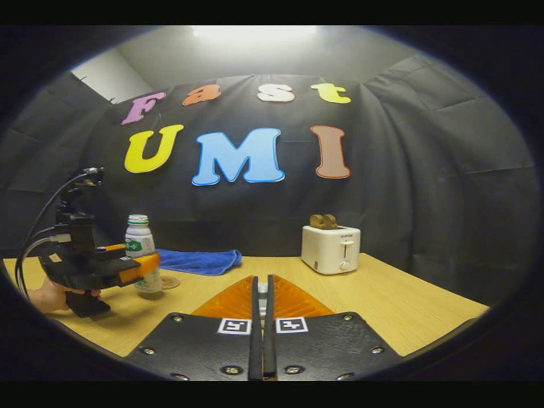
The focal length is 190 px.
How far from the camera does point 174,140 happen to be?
0.80 metres

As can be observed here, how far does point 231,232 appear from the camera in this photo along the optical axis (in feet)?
2.47

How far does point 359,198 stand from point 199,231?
2.282 ft

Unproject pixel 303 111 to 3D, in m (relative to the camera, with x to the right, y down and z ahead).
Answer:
(0.160, -0.481, 0.780)

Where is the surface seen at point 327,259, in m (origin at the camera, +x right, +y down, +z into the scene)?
(0.156, 0.165, 0.485)

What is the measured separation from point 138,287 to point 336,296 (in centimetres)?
39.7

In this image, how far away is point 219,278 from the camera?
467 mm

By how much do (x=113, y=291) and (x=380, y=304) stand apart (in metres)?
0.57

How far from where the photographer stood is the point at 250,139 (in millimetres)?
776

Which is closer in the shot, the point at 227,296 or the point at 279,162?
the point at 227,296

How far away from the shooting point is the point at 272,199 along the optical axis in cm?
75.4

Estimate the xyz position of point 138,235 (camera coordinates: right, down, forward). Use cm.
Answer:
(-22.3, 5.5, 25.8)

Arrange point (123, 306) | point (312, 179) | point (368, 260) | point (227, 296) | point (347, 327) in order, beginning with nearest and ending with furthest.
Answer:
point (347, 327)
point (227, 296)
point (123, 306)
point (368, 260)
point (312, 179)

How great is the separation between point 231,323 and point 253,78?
1.13 meters

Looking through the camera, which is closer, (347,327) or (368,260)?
(347,327)

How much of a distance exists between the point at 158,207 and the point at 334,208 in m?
0.77

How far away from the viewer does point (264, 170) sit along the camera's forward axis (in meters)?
0.76

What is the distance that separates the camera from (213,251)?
2.467 feet

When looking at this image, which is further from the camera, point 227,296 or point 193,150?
point 193,150

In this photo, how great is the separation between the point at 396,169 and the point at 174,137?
101.2 centimetres

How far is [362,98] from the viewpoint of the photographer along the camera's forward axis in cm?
75.9

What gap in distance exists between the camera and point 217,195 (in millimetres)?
762

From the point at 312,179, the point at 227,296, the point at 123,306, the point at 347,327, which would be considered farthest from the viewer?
the point at 312,179
